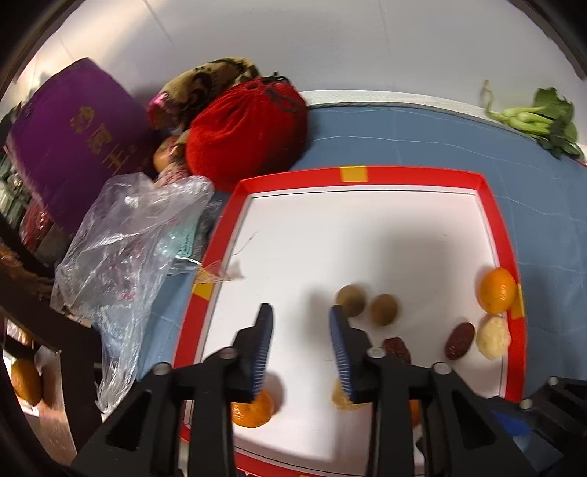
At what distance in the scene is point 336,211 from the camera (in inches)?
8.14

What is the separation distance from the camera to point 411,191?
7.61 inches

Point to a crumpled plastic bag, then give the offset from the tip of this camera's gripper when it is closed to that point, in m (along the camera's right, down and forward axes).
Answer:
[127, 238], offset (-0.200, -0.051, 0.078)

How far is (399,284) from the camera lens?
0.519 ft

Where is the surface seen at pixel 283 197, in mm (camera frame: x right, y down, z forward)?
(-16, -59, 235)

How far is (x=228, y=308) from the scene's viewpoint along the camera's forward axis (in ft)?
0.619

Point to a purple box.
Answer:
[81, 139]

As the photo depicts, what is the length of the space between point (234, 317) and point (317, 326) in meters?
0.072

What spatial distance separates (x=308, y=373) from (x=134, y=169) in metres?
0.385

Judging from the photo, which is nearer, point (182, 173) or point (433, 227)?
point (433, 227)

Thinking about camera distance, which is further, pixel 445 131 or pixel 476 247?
pixel 445 131

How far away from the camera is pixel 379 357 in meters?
0.074

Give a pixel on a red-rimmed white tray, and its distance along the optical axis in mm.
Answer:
[403,173], 185 mm

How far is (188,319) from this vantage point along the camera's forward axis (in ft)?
0.549

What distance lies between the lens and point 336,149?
248 mm

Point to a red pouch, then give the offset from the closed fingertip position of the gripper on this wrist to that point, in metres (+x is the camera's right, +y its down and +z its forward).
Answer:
(245,132), offset (-0.056, -0.162, 0.079)

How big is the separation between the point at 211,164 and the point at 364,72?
281mm

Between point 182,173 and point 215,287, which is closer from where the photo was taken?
point 215,287

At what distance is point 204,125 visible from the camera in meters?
0.224

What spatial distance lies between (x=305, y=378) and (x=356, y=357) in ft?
0.275

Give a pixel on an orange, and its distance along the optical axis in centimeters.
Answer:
(253, 410), 11.7 centimeters

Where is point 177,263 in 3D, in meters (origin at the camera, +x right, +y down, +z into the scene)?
(-0.135, 0.012, 0.225)
